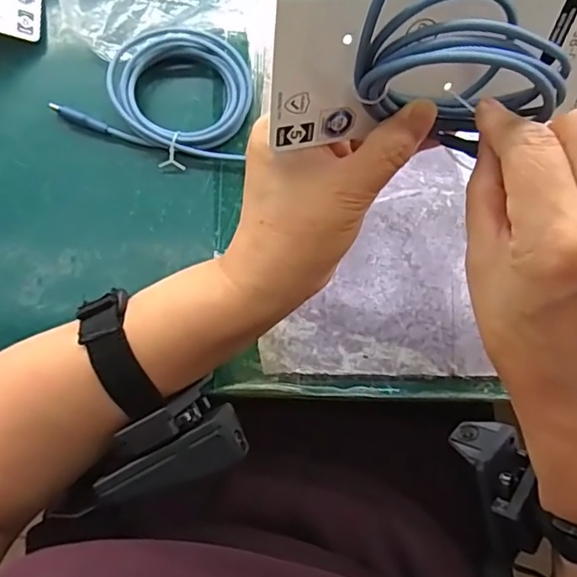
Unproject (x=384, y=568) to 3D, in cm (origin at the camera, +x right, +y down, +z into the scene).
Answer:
(6.1, 17.2, 36.5)

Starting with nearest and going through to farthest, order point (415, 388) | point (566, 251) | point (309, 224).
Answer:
1. point (566, 251)
2. point (309, 224)
3. point (415, 388)

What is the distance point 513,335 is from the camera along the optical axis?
0.209m

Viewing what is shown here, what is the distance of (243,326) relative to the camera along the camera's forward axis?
27.1cm

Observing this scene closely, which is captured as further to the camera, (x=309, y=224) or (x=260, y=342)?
(x=260, y=342)

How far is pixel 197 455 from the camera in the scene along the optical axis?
0.959 ft

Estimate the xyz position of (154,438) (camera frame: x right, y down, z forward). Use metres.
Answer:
(-0.064, 0.071, 0.287)

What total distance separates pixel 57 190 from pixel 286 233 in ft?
0.678

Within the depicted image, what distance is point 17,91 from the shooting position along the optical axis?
0.391 m

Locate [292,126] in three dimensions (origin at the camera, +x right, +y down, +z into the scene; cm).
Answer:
(0.2, -6.9, 23.8)

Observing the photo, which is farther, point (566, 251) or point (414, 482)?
point (414, 482)

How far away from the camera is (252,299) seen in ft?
0.854

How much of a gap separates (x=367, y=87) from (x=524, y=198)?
0.074 meters

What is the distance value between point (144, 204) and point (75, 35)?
0.423 ft

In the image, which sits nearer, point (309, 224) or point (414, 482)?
point (309, 224)

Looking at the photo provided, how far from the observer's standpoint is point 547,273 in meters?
0.185

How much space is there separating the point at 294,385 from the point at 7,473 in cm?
15.7

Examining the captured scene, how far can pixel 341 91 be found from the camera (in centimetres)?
23.1

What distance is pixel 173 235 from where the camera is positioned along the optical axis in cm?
37.8

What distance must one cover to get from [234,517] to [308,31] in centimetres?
28.4

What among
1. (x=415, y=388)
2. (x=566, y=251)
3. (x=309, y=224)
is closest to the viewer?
(x=566, y=251)

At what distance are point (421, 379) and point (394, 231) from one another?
3.72 inches

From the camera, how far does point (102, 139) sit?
38.5 centimetres
